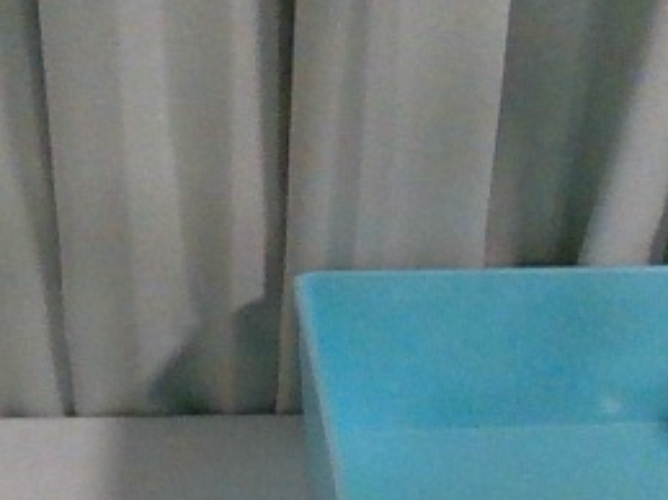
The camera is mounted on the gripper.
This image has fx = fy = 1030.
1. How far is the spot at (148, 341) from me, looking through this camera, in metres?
approximately 0.593 metres
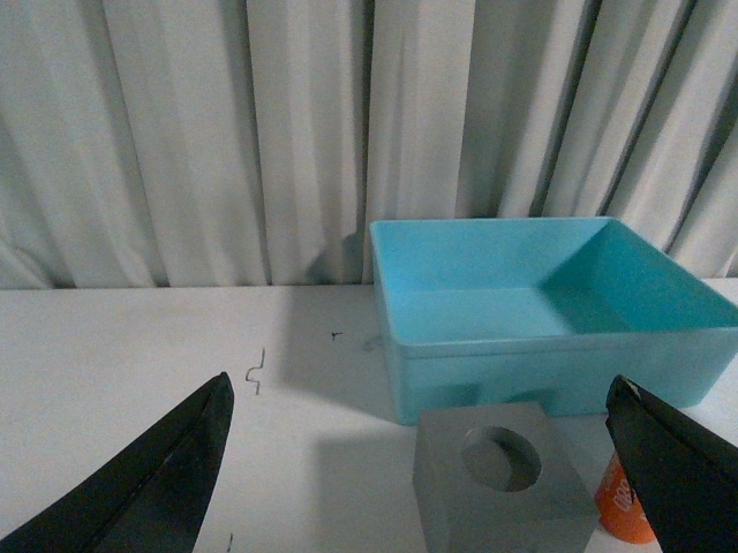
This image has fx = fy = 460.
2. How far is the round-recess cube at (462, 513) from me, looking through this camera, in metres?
approximately 0.263 metres
